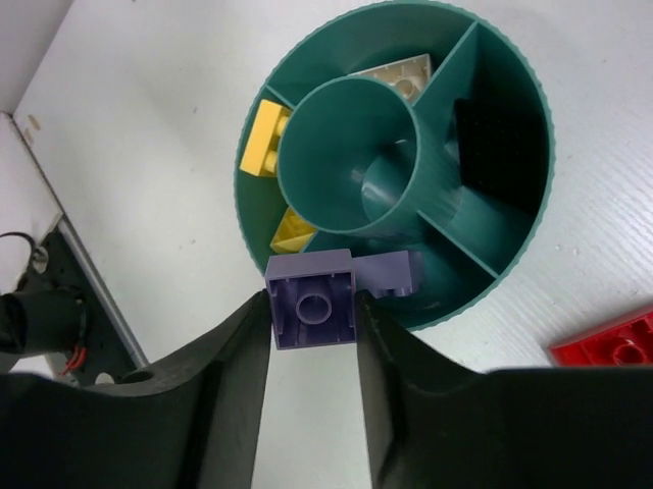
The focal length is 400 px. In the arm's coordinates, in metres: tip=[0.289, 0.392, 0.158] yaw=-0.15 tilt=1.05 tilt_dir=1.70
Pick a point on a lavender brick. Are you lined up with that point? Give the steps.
Lavender brick: pixel (312, 302)
Where the gripper would land if lowered vertically: (314, 299)
Gap right in the picture ≈ 0.000 m
Gap up in the picture ≈ -0.001 m
Picture right, in the arm's axes = (cos(yaw), sin(yaw)) = (cos(-0.15), sin(-0.15)) = (0.989, -0.149)
Picture up, in the arm's axes = (-sin(yaw), cos(yaw)) = (0.149, 0.989)
Move = gap right * picture right + gap up * picture up = 0.000 * (0.989, -0.149) + (-0.001) * (0.149, 0.989) = (0.000, -0.001) m
Target = tip + move = (0.289, 0.392) + (0.000, -0.001) = (0.289, 0.391) m
Distance to move = sqrt(0.000^2 + (-0.001)^2) = 0.001 m
Lined up (within 0.02 m)? 0.001 < 0.02, so yes
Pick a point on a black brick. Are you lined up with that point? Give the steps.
Black brick: pixel (497, 132)
Where the gripper would land if lowered vertically: (314, 299)
Gap right in the picture ≈ 0.062 m
Gap up in the picture ≈ 0.075 m
Picture right, in the arm's axes = (cos(yaw), sin(yaw)) = (cos(-0.15), sin(-0.15)) = (0.989, -0.149)
Picture up, in the arm's axes = (-sin(yaw), cos(yaw)) = (0.149, 0.989)
Move = gap right * picture right + gap up * picture up = 0.062 * (0.989, -0.149) + 0.075 * (0.149, 0.989) = (0.072, 0.065) m
Target = tip + move = (0.289, 0.392) + (0.072, 0.065) = (0.361, 0.457) m
Distance to move = sqrt(0.072^2 + 0.065^2) = 0.097 m
Lined up (within 0.02 m)? 0.097 >= 0.02, so no
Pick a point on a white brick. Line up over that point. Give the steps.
White brick: pixel (400, 73)
Where the gripper would land if lowered vertically: (314, 299)
Gap right in the picture ≈ 0.016 m
Gap up in the picture ≈ 0.121 m
Picture right, in the arm's axes = (cos(yaw), sin(yaw)) = (cos(-0.15), sin(-0.15)) = (0.989, -0.149)
Picture up, in the arm's axes = (-sin(yaw), cos(yaw)) = (0.149, 0.989)
Move = gap right * picture right + gap up * picture up = 0.016 * (0.989, -0.149) + 0.121 * (0.149, 0.989) = (0.034, 0.117) m
Target = tip + move = (0.289, 0.392) + (0.034, 0.117) = (0.323, 0.509) m
Distance to move = sqrt(0.034^2 + 0.117^2) = 0.122 m
Lined up already (within 0.02 m)? 0.122 >= 0.02, so no
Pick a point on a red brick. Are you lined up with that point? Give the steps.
Red brick: pixel (609, 346)
Where the gripper would land if lowered vertically: (314, 299)
Gap right in the picture ≈ 0.106 m
Gap up in the picture ≈ -0.026 m
Picture right, in the arm's axes = (cos(yaw), sin(yaw)) = (cos(-0.15), sin(-0.15)) = (0.989, -0.149)
Picture up, in the arm's axes = (-sin(yaw), cos(yaw)) = (0.149, 0.989)
Move = gap right * picture right + gap up * picture up = 0.106 * (0.989, -0.149) + (-0.026) * (0.149, 0.989) = (0.101, -0.042) m
Target = tip + move = (0.289, 0.392) + (0.101, -0.042) = (0.390, 0.350) m
Distance to move = sqrt(0.101^2 + (-0.042)^2) = 0.109 m
Lined up (within 0.02 m)? 0.109 >= 0.02, so no
